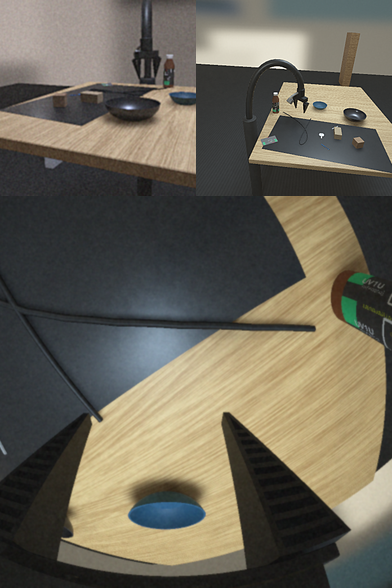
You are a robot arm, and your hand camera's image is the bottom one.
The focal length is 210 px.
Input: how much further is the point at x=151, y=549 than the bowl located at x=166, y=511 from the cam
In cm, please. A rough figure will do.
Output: 19 cm
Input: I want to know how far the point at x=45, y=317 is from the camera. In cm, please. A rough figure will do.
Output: 12 cm
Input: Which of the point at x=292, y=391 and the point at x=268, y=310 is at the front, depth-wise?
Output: the point at x=268, y=310
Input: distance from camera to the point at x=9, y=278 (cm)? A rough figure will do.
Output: 10 cm
